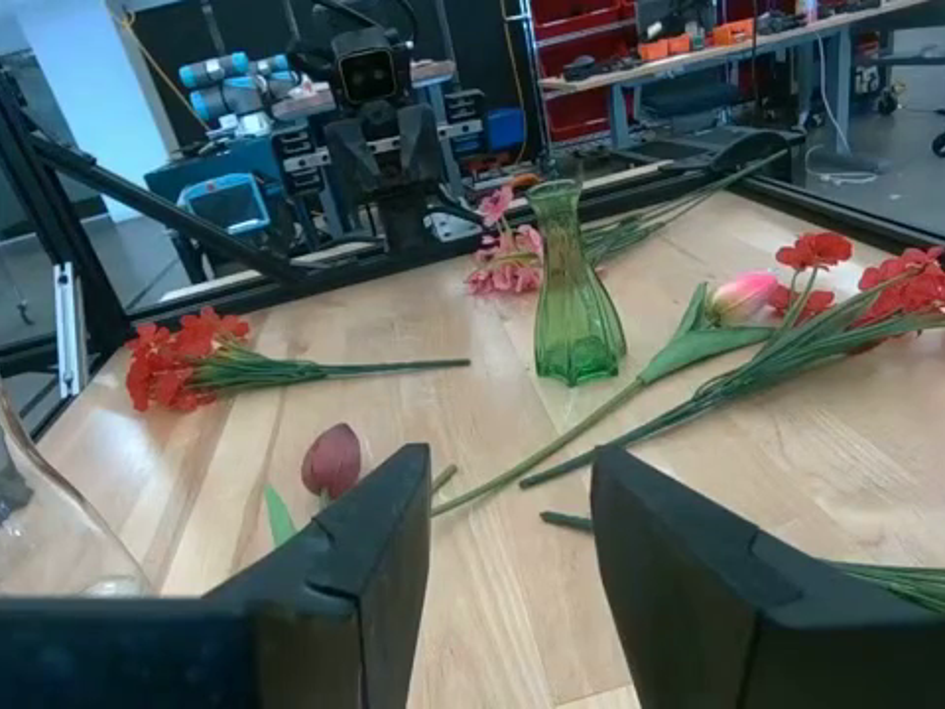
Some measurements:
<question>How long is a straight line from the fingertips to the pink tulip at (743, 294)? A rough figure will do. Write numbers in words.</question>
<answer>thirty-seven centimetres</answer>
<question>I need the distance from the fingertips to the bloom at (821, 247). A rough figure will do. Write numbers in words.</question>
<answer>forty-one centimetres</answer>
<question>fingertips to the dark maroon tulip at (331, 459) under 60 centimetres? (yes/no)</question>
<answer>yes</answer>
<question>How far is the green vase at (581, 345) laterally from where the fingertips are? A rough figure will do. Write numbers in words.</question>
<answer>right by seven centimetres</answer>
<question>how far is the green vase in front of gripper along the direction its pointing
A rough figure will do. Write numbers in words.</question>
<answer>thirty-one centimetres</answer>
